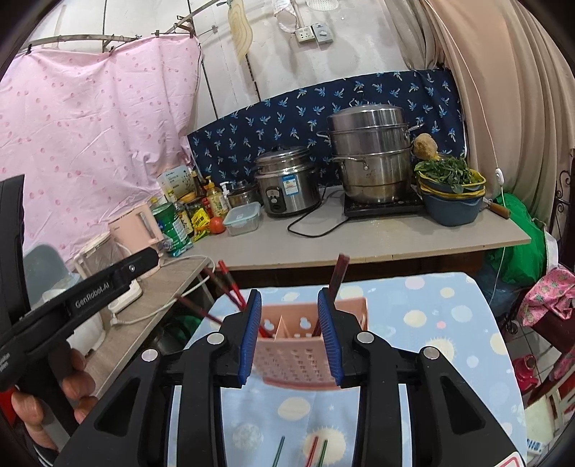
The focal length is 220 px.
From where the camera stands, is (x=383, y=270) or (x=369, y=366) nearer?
(x=369, y=366)

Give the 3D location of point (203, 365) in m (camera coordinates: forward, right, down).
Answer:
(0.062, -0.028, 0.041)

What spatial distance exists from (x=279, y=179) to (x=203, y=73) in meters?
0.928

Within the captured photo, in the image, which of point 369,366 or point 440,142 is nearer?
point 369,366

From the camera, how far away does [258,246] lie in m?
0.747

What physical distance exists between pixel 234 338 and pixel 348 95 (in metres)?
1.058

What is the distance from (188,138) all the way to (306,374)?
1.316 meters

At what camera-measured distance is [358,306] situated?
0.924ft

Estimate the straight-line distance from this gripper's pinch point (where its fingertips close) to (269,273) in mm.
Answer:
576

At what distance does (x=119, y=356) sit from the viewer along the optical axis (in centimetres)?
35.6

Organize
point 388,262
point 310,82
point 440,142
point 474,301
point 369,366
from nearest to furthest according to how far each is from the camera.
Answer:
point 369,366, point 474,301, point 388,262, point 440,142, point 310,82

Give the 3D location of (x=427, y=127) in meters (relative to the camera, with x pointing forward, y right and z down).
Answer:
(0.756, 0.614, -0.506)

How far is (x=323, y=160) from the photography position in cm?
103.1

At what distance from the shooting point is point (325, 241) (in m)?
0.665

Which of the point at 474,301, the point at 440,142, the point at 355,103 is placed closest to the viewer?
the point at 474,301

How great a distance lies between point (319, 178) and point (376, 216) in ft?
1.539

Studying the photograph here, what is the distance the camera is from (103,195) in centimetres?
64.4

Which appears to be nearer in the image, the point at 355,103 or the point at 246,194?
the point at 355,103

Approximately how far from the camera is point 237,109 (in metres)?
1.076

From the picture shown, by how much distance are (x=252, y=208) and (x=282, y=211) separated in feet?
0.438

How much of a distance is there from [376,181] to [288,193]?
0.336 metres

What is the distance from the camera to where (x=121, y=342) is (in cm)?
39.8

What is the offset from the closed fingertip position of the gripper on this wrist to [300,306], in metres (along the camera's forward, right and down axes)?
(0.176, 0.015, 0.055)

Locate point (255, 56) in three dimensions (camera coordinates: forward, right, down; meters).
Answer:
(0.890, -0.182, -1.005)

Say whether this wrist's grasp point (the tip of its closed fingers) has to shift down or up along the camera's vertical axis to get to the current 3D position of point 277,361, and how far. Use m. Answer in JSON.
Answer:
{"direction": "down", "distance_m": 0.134}

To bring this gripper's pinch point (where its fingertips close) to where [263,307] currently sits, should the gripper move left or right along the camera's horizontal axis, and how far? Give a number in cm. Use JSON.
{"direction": "left", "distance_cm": 3.9}

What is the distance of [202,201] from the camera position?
1034mm
